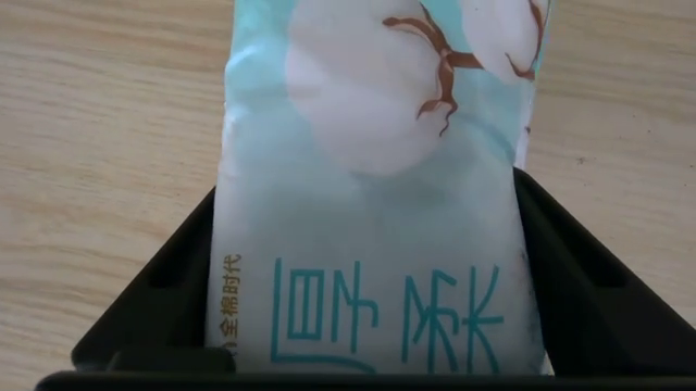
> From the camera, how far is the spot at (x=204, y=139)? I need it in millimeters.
approx. 163 mm
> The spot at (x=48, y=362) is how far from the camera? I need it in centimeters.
approx. 15.1 cm
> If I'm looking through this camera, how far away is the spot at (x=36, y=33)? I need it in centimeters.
approx. 17.0 cm
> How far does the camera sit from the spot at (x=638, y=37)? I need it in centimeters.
approx. 16.9 cm
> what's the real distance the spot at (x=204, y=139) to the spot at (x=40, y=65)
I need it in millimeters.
approx. 89 mm
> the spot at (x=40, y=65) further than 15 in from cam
no
